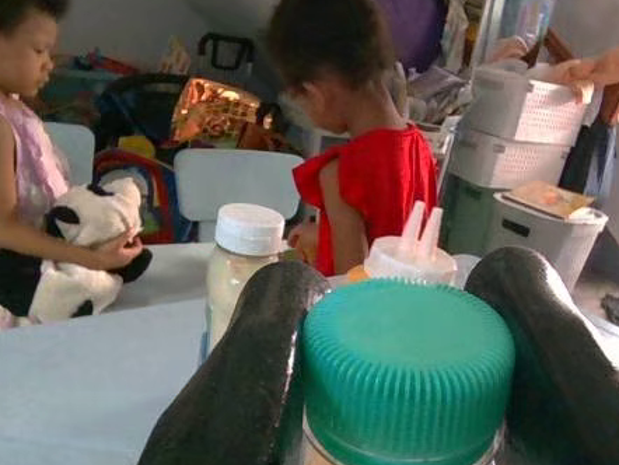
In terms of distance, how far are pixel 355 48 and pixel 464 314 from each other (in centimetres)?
82.5

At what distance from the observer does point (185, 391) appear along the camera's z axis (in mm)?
66

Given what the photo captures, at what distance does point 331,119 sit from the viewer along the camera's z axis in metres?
0.91

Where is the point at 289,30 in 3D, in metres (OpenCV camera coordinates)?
(-0.029, -0.300, 0.865)

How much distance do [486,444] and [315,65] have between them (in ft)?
2.74

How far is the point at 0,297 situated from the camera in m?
0.94

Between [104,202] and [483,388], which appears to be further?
[104,202]

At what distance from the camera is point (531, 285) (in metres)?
0.08

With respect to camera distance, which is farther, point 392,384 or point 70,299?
point 70,299

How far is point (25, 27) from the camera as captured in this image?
938mm

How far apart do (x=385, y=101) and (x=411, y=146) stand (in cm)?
8.0

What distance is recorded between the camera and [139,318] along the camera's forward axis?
0.48 m

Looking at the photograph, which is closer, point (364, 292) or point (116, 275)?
point (364, 292)

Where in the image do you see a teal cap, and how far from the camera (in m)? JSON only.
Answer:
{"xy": [406, 377], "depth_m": 0.070}

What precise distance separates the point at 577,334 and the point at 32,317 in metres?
0.98

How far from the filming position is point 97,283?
0.95 meters

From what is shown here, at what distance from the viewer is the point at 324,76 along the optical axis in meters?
0.87

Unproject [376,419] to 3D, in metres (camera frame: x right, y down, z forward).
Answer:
(0.008, 0.024, 0.071)
